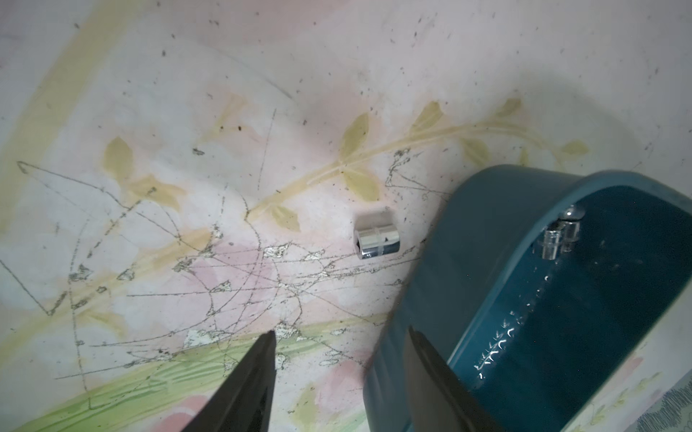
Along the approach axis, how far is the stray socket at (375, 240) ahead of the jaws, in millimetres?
To be level with the stray socket at (375, 240), the gripper must still advance 76 millimetres.

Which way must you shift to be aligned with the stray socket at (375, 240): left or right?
Compared with the jaws, the stray socket at (375, 240) is off to the right.

